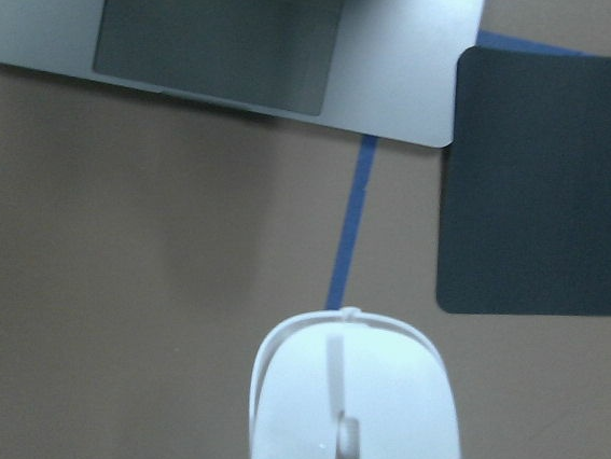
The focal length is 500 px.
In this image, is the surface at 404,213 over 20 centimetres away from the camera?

yep

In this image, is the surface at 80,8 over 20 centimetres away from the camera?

yep

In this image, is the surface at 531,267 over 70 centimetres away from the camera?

nope

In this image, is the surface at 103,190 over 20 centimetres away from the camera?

yep

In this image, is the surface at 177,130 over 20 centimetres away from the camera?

yep

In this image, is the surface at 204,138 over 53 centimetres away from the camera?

nope

